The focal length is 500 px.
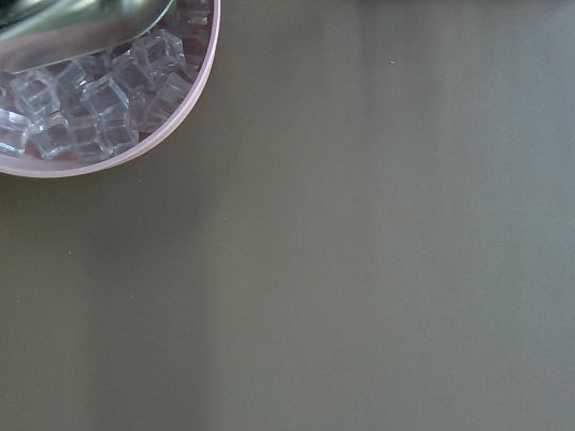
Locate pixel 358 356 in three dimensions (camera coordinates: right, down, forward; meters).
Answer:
(0.054, 0.107, 0.374)

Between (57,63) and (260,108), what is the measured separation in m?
0.14

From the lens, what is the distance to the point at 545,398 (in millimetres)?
372

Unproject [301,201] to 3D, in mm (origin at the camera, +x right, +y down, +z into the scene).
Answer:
(11, -11, 377)

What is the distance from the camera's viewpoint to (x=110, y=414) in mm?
374

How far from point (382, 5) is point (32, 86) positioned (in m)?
0.25

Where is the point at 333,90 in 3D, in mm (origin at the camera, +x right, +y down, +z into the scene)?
(35, -95, 379)

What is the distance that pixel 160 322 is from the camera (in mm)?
376

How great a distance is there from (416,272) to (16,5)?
31.0 centimetres

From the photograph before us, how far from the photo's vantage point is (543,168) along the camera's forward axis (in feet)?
1.23

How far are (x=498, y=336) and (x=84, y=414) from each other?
319mm

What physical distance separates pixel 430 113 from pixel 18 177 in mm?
314

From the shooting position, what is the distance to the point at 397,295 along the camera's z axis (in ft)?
1.23

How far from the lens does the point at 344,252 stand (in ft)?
1.23

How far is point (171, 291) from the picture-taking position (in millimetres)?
376

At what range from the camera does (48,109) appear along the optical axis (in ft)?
1.08

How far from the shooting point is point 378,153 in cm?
37.7

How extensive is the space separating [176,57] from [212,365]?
0.22m
